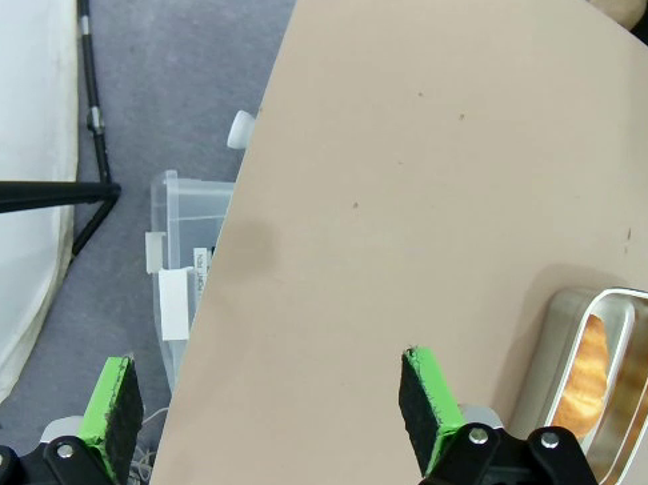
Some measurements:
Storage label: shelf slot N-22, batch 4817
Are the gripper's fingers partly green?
Yes, the gripper's fingers have bright green parts.

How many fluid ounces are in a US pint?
There are 16 US fluid ounces in a US pint.

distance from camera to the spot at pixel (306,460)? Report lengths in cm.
32.2 centimetres.

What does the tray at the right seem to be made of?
It seems to be made of shiny metal.

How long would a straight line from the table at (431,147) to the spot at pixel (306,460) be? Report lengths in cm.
23.3 centimetres.

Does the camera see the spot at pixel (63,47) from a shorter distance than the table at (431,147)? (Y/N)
N.

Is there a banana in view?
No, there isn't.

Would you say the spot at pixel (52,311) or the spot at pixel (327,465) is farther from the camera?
The spot at pixel (52,311).

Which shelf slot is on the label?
Slot N-22

